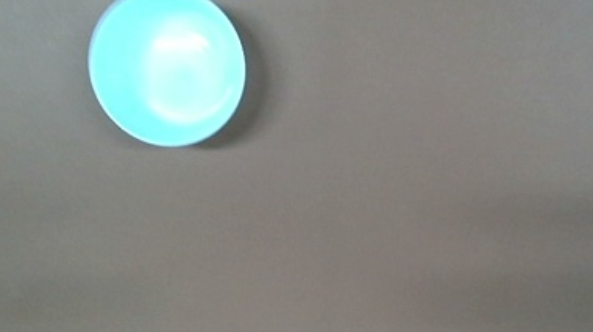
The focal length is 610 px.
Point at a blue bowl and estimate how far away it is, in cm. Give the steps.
Location: (164, 60)
Edges: (89, 65), (244, 65)
Apparent span = 244 - 89 = 155 px
Real span ≈ 11.9 cm
Distance = focal length × real span / apparent span = 610 × 11.9 / 155 = 46.8 cm
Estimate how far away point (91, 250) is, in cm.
53.1
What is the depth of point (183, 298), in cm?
53.6
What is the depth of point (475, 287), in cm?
52.8
